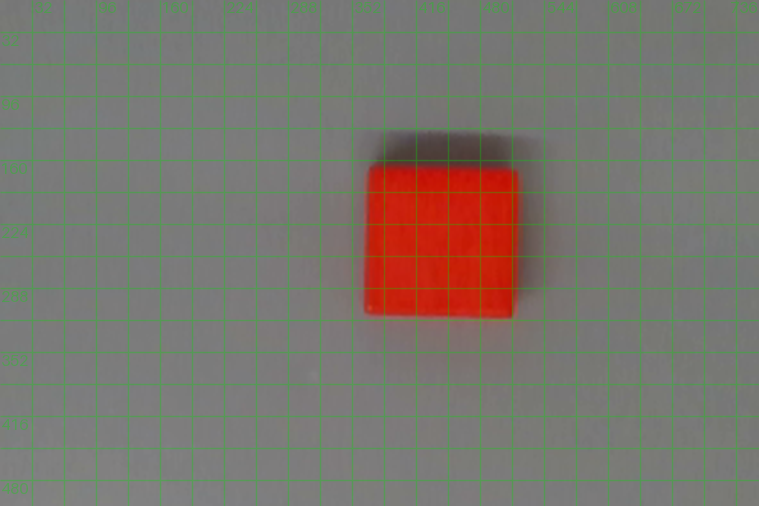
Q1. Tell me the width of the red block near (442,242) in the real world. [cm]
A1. Around 4.5 centimeters.

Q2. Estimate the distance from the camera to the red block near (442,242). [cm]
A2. Around 45.5 centimeters.

